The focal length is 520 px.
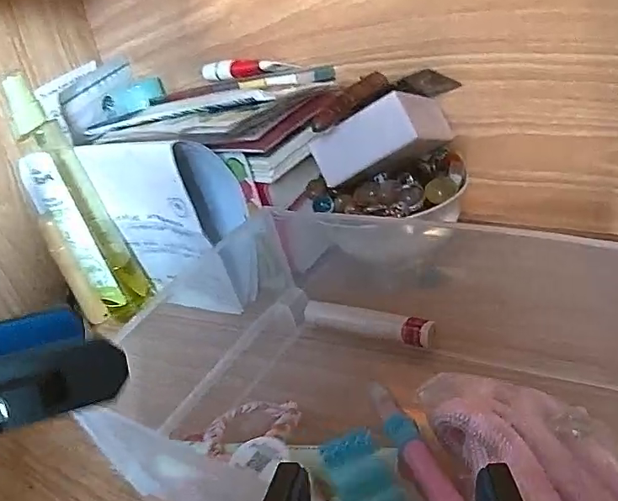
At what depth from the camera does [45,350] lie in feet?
0.408

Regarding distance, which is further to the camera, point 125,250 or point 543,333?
point 125,250

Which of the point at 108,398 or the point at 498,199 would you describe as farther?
the point at 498,199

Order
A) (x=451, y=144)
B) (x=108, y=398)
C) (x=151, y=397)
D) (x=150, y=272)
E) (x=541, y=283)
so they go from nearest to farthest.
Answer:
(x=108, y=398) < (x=541, y=283) < (x=151, y=397) < (x=451, y=144) < (x=150, y=272)

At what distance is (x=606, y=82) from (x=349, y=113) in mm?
166

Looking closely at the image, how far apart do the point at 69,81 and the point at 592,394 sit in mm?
505

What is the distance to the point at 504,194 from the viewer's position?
0.361 meters

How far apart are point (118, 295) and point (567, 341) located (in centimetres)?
31.2

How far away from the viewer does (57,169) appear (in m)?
0.328

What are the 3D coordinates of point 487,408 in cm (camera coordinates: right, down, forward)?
(6.2, 5.4, 16.8)

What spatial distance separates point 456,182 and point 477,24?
112mm

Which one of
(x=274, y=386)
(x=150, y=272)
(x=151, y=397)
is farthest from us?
(x=150, y=272)

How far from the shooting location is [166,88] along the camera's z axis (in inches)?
18.84

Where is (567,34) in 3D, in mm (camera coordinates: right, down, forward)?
(154, -146, 283)

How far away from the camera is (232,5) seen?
1.305ft

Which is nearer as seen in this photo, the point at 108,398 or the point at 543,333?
the point at 108,398

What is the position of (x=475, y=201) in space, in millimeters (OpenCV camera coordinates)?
(122, -39, 375)

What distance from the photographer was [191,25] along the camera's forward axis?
42.7cm

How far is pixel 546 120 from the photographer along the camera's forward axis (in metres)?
0.320

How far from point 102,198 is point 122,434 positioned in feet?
0.717

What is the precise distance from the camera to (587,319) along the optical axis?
218 mm

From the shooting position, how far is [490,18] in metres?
0.305

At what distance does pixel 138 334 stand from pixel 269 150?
0.150m
